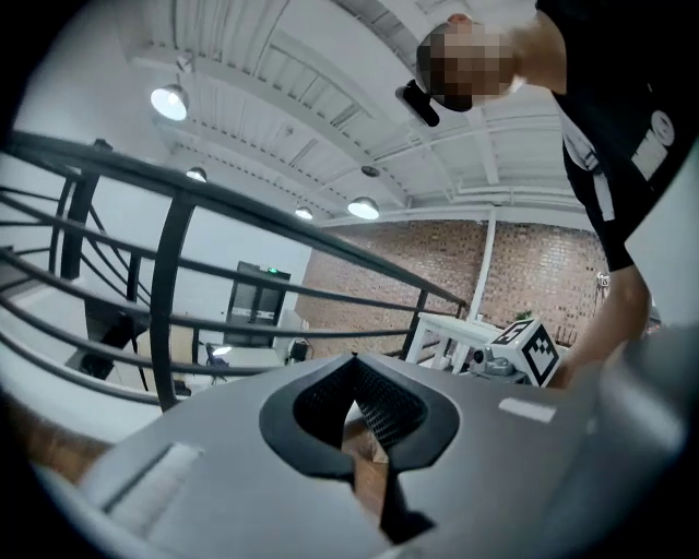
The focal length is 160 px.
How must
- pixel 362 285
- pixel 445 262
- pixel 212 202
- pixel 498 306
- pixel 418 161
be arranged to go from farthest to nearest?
pixel 362 285 → pixel 445 262 → pixel 418 161 → pixel 498 306 → pixel 212 202

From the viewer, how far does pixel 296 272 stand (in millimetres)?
5995

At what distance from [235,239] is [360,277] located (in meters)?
4.073

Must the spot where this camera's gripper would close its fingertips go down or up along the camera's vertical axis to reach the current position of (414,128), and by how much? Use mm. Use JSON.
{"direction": "up", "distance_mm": 1739}

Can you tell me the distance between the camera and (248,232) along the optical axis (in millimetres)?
4659

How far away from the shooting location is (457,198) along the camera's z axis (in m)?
2.361

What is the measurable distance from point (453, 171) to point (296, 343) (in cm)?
572.7

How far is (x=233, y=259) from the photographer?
14.950 ft

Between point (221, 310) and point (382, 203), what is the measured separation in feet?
20.162

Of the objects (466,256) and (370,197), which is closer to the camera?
(466,256)

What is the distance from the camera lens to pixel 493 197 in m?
1.935

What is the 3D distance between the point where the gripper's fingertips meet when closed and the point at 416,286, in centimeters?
108.3

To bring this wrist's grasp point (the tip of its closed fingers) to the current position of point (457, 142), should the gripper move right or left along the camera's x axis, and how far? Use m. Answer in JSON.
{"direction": "right", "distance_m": 1.344}

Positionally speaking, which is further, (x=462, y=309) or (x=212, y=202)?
(x=462, y=309)

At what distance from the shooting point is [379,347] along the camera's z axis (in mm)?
3317

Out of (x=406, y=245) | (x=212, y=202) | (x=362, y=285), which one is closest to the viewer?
(x=212, y=202)

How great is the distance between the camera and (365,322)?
3.658m

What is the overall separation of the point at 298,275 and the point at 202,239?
345.9cm

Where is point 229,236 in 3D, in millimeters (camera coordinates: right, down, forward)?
(-3850, -1152, 4335)

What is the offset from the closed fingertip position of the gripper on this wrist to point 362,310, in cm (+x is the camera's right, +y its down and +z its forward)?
(16.8, 81.8, 369.8)

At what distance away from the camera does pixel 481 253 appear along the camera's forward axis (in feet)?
7.552

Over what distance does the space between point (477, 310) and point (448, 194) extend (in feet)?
6.365

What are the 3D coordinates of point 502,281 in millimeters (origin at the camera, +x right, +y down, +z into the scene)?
(2235, 115, 1995)

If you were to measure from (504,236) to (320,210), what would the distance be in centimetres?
565.8

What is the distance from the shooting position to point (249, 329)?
0.488 m

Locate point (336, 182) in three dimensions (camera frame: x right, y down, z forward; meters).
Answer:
(-0.444, -2.289, 3.841)

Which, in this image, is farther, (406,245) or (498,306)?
(406,245)
